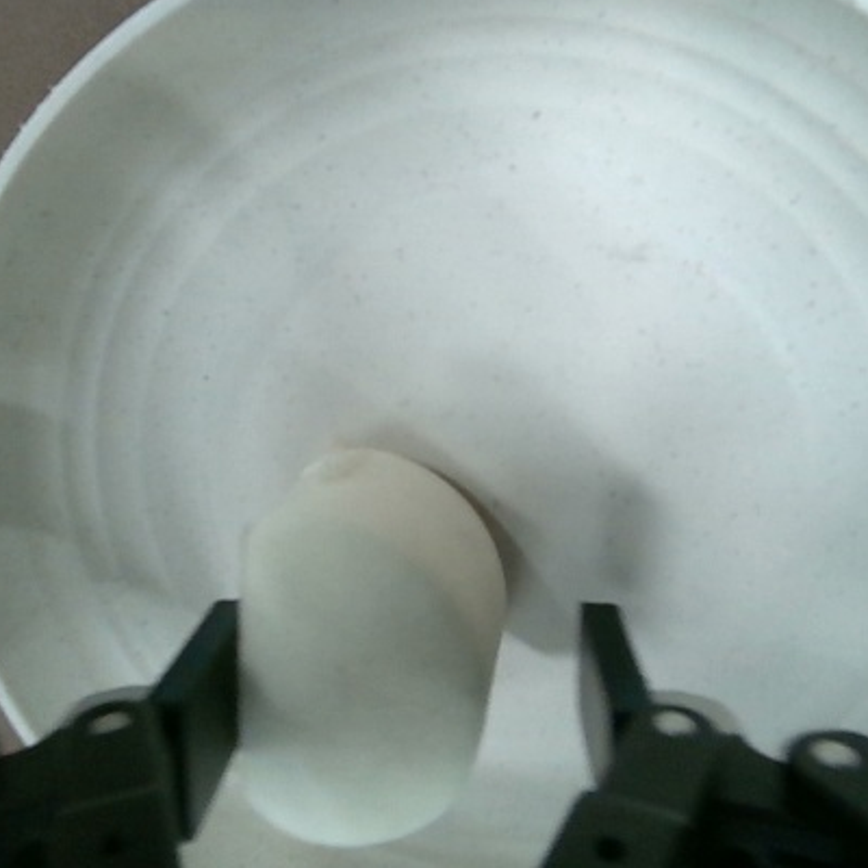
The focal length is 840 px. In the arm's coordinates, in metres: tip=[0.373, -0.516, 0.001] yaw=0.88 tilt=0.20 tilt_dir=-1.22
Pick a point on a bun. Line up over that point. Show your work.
Bun: at (376, 652)
Where the gripper would land: (414, 674)
Gap right in the picture: about -0.001 m
Gap up in the picture: about 0.023 m
Picture right, in the arm's axes = (cos(yaw), sin(yaw)) = (cos(0.88), sin(0.88)) = (0.637, 0.771)
Picture up, in the arm's axes = (-sin(yaw), cos(yaw)) = (-0.771, 0.637)
Move = gap right * picture right + gap up * picture up = -0.001 * (0.637, 0.771) + 0.023 * (-0.771, 0.637) = (-0.018, 0.014) m
Target = tip + move = (0.373, -0.516) + (-0.018, 0.014) = (0.355, -0.502) m
Distance to move = sqrt((-0.018)^2 + 0.014^2) = 0.023 m
Lined up already (within 0.02 m)? 0.023 >= 0.02, so no
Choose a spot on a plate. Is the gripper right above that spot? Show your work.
Plate: at (636, 218)
Where the gripper would land: (414, 674)
Gap right in the picture: about 0.040 m
Gap up in the picture: about 0.088 m
Picture right, in the arm's axes = (cos(yaw), sin(yaw)) = (cos(0.88), sin(0.88)) = (0.637, 0.771)
Picture up, in the arm's axes = (-sin(yaw), cos(yaw)) = (-0.771, 0.637)
Move = gap right * picture right + gap up * picture up = 0.040 * (0.637, 0.771) + 0.088 * (-0.771, 0.637) = (-0.042, 0.087) m
Target = tip + move = (0.373, -0.516) + (-0.042, 0.087) = (0.331, -0.429) m
Distance to move = sqrt((-0.042)^2 + 0.087^2) = 0.097 m
Lined up (within 0.02 m)? 0.097 >= 0.02, so no
